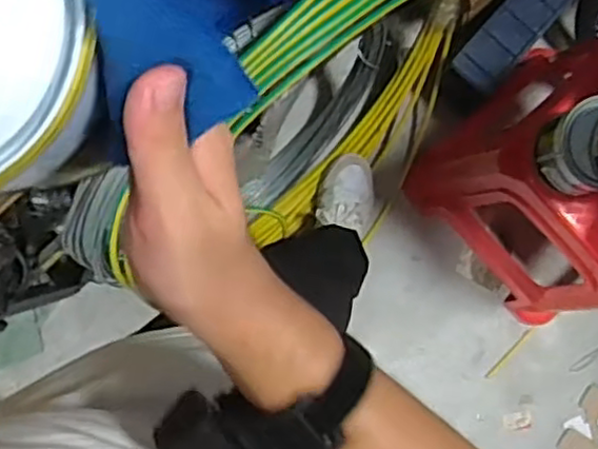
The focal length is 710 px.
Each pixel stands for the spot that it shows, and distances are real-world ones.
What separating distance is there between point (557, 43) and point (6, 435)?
3.638 ft

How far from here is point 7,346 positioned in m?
1.337

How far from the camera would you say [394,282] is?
1.306 m

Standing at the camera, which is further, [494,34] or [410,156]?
[410,156]

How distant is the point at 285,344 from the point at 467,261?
1.041m

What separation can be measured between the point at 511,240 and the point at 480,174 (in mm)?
218

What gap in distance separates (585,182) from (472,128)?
430 mm

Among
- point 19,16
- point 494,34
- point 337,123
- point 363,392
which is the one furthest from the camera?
point 337,123

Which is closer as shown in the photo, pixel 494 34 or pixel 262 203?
pixel 494 34

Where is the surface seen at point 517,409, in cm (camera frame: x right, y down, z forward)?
(42.6, 36.2, 132.9)

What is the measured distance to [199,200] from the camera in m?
0.278

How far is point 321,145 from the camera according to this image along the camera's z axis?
127.2cm

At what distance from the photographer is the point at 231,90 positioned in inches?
10.35

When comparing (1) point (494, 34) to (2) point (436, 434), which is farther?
(1) point (494, 34)

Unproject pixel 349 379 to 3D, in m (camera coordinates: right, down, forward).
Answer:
(0.024, 0.074, 0.333)

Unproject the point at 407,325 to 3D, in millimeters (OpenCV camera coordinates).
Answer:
(205, 189, 1312)

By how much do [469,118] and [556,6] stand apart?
0.223 meters

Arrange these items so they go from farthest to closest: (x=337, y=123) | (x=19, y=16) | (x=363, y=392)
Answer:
1. (x=337, y=123)
2. (x=363, y=392)
3. (x=19, y=16)

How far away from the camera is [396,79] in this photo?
3.993 feet

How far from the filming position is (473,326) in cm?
132.6

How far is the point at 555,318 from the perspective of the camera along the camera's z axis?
4.256ft

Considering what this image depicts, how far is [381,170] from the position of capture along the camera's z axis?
4.296ft

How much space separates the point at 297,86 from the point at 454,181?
31.6 cm
